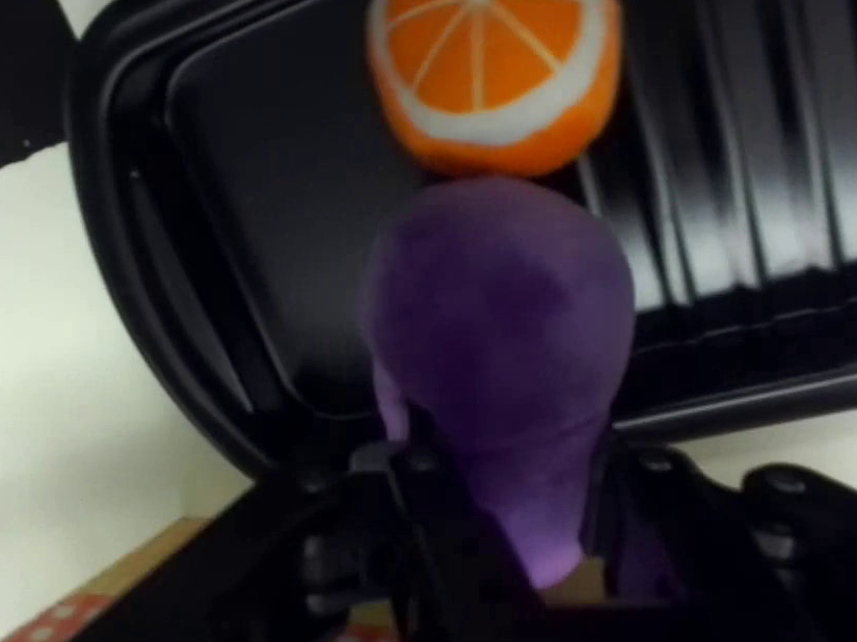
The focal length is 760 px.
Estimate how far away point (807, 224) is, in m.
0.193
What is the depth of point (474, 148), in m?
0.158
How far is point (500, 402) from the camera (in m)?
0.139
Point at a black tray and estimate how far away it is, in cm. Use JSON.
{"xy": [294, 185], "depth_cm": 22.0}
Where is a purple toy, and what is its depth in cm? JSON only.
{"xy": [503, 308], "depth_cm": 13.9}
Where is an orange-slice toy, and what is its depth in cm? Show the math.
Position in the image: (496, 69)
Opposite edges: (371, 65), (619, 65)
Apparent span = 619 - 371 = 248 px
Real span ≈ 5.0 cm
Depth = focal length × real span / apparent span = 760 × 5.0 / 248 = 15.3 cm
